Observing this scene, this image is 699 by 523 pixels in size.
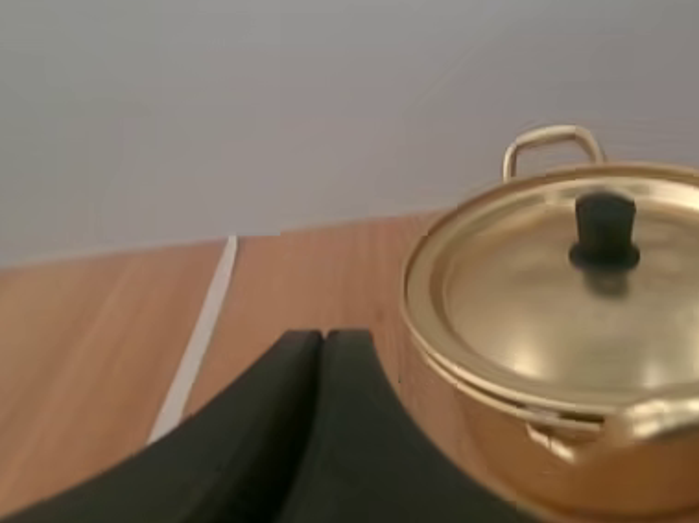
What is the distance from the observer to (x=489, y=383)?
24.9 cm

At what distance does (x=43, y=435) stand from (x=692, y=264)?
1.072ft

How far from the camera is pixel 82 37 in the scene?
0.471m

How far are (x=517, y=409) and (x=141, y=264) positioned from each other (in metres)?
0.364

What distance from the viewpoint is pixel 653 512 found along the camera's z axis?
0.265 meters

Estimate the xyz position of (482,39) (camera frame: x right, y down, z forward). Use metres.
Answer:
(0.086, -0.143, 0.448)

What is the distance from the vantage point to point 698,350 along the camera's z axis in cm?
24.0

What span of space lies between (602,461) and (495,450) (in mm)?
54

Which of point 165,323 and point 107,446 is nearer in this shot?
point 107,446

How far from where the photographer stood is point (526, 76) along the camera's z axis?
457 millimetres

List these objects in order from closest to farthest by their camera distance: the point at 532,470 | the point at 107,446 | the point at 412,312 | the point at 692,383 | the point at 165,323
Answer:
the point at 692,383
the point at 532,470
the point at 412,312
the point at 107,446
the point at 165,323

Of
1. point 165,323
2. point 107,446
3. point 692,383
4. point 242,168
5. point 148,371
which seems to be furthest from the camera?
point 242,168

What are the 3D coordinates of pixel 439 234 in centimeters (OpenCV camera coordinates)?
(4.3, -1.3, 33.7)

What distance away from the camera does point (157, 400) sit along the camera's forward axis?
39.7 cm

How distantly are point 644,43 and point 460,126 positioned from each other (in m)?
0.131

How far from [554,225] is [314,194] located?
8.93 inches

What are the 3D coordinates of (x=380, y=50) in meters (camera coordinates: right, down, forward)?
(0.021, -0.137, 0.457)

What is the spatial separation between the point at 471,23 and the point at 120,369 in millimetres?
298

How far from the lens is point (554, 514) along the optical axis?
284 millimetres

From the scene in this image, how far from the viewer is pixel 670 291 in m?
0.264

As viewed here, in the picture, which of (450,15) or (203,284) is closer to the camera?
(450,15)

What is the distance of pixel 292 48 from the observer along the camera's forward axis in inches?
18.22
